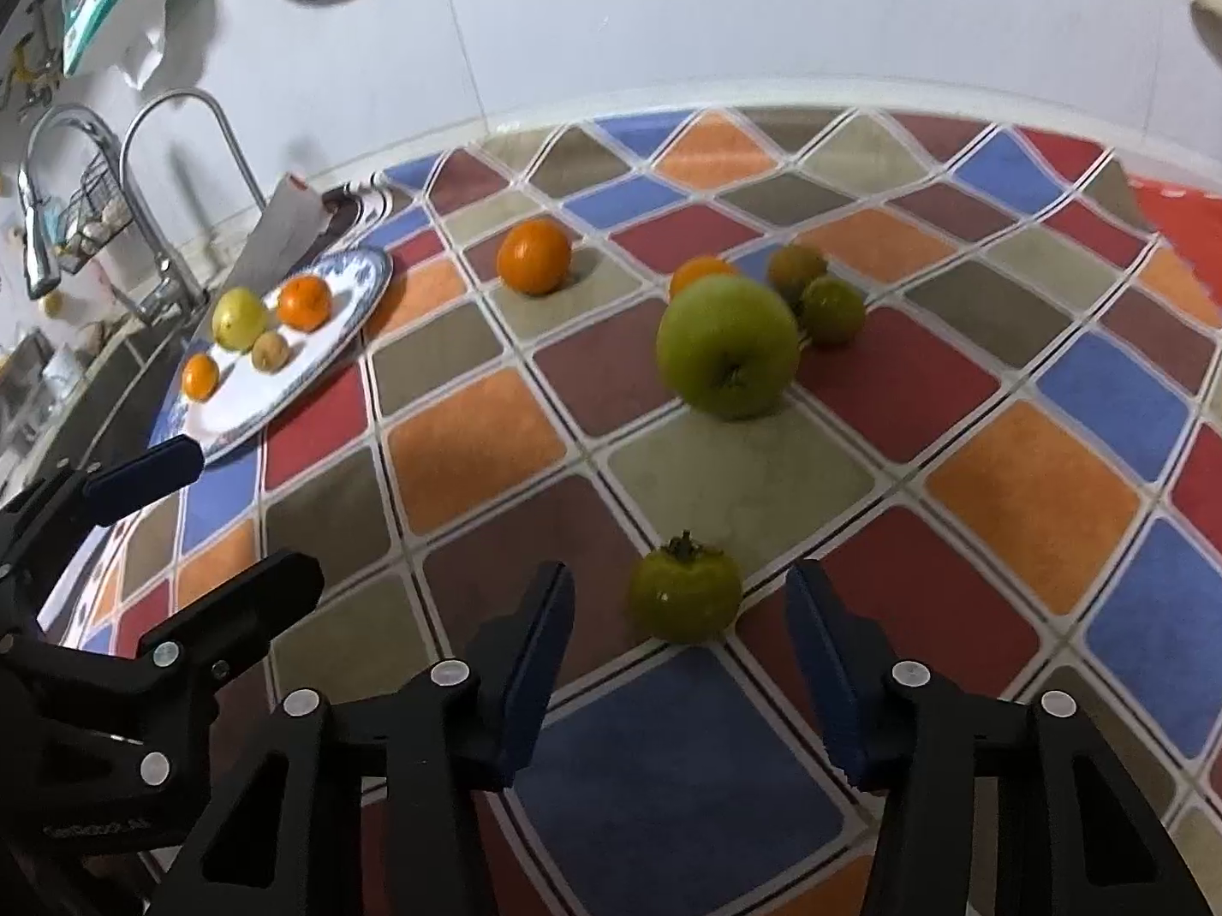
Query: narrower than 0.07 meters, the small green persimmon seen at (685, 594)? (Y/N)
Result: Y
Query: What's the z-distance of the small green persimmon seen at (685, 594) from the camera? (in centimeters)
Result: 12.7 centimeters
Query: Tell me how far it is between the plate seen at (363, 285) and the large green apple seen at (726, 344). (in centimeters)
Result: 28.0 centimeters
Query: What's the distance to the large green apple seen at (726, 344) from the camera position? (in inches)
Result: 6.4 inches
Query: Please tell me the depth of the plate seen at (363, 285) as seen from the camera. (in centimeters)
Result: 30.5 centimeters
